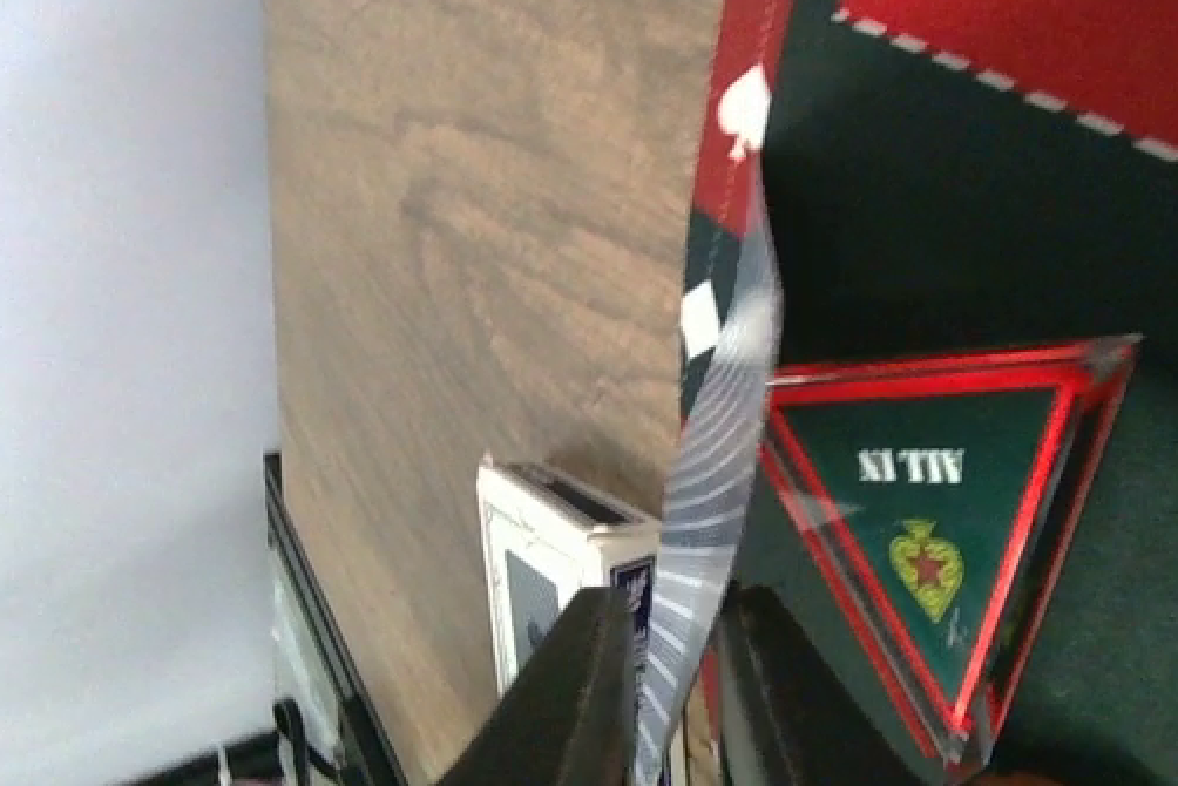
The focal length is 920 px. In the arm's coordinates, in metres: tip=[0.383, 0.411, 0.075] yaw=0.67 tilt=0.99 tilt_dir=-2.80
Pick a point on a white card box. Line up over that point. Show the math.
White card box: at (559, 536)
Going straight down, the gripper lands at: (976, 530)
Offset right in the image ~ -0.100 m
Offset up in the image ~ -0.034 m
Image right, in the arm's axes = (cos(yaw), sin(yaw)) = (cos(0.67), sin(0.67)) = (0.784, 0.621)
Image up, in the arm's axes = (-sin(yaw), cos(yaw)) = (-0.621, 0.784)
Move = offset right * image right + offset up * image up = -0.100 * (0.784, 0.621) + (-0.034) * (-0.621, 0.784) = (-0.057, -0.089) m
Goal = tip + move = (0.383, 0.411) + (-0.057, -0.089) = (0.326, 0.322) m
Length of the move = sqrt((-0.057)**2 + (-0.089)**2) = 0.106 m
Lined up before moving (within 0.02 m)? 0.106 >= 0.02, so no
